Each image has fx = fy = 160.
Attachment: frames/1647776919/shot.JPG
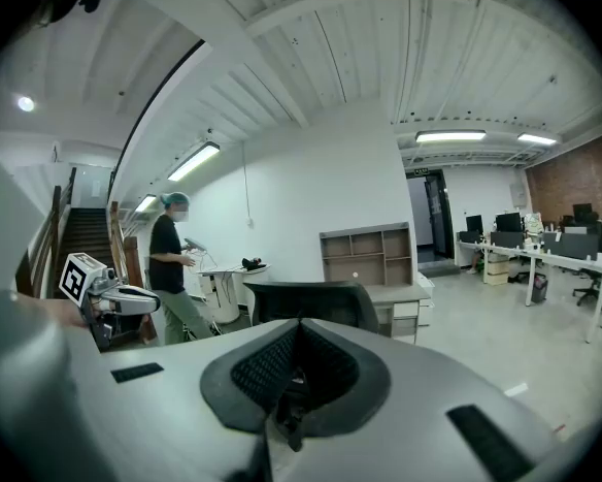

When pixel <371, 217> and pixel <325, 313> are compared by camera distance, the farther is pixel <371, 217>.
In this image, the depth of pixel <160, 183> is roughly 8.8 ft.
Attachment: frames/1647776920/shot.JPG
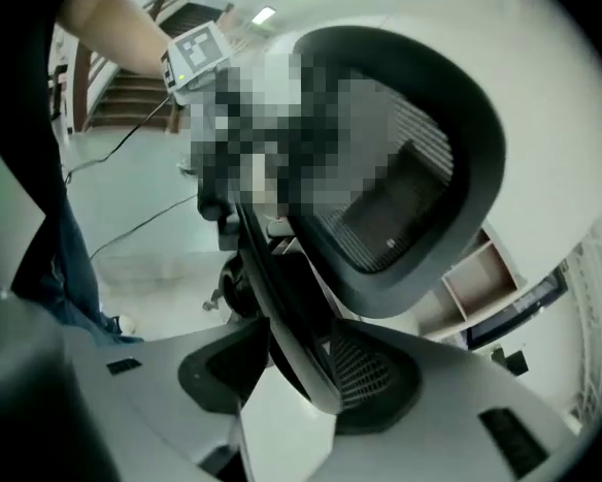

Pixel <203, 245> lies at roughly 3.3 ft from the camera.
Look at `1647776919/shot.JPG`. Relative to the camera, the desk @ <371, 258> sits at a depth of 5.1 ft.
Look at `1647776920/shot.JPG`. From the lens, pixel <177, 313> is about 2.7 ft away.
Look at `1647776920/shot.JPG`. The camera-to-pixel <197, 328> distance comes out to 2.7 ft.
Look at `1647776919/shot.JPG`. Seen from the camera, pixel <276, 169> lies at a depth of 6.5 ft.
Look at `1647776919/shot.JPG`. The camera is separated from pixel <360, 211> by 5.3 ft.
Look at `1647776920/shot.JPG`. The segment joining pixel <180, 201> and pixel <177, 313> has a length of 2.7 ft.
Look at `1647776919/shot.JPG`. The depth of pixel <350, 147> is 5.3 ft.
